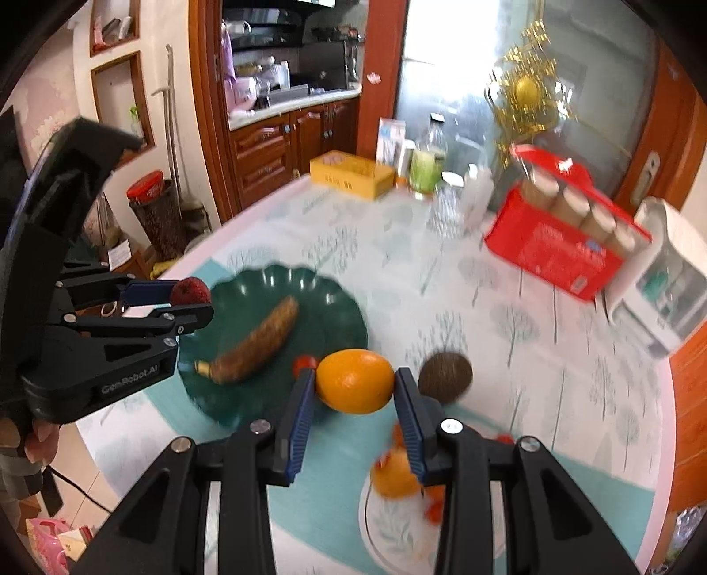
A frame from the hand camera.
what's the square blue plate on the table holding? the plate is actually round, scalloped and dark green, and it has a banana on it.
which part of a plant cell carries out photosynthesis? the chloroplast
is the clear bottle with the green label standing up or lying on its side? it's standing upright.
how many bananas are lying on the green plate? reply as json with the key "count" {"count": 1}
How much farther into the scene does the spot at pixel (237,141) lie than the spot located at (190,292), in centimeters? 90.5
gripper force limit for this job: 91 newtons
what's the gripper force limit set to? the gripper force limit is 91 newtons.
Depth difference? the spot at pixel (131,233) vs. the spot at pixel (446,377). (Unit: centimeters) 81.8
Find which of the spot at pixel (158,375) and the spot at pixel (539,392) lies farther from the camera. spot at pixel (539,392)
